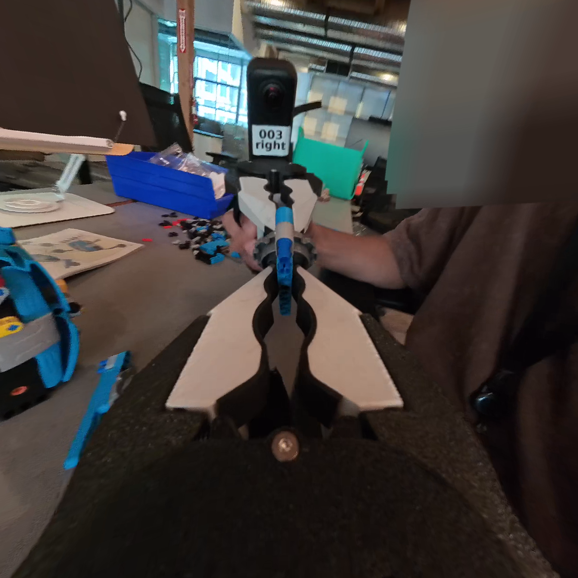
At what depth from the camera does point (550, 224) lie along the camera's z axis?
0.23m

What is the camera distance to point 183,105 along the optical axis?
147.35 inches

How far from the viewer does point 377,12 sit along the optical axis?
151.50 inches

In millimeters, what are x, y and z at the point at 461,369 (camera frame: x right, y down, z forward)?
(200, 94, 282)

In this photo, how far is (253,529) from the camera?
41 mm

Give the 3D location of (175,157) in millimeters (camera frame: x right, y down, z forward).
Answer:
(-318, -367, 677)

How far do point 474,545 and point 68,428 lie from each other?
0.765 feet

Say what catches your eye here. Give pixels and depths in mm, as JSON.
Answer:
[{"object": "loose blue strip", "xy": [97, 406], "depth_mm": 175}, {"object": "blue bin", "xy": [166, 184], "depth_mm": 588}, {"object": "blue holed beam", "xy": [285, 294], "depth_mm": 129}, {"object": "grey table", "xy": [150, 300], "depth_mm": 308}, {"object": "open booklet", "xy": [81, 250], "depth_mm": 367}, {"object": "blue brick model", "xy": [34, 331], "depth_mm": 154}]

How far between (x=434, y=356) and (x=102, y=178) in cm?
436.7

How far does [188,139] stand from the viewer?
1762mm

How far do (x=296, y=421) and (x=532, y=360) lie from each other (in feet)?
0.74

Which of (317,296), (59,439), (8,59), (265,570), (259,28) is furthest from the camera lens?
(259,28)

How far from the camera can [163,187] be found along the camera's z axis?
594 mm

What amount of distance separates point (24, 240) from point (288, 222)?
0.47 meters

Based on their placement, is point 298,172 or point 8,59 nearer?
point 298,172

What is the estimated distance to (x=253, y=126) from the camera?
24.1 cm

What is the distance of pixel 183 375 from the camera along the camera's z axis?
2.79 inches
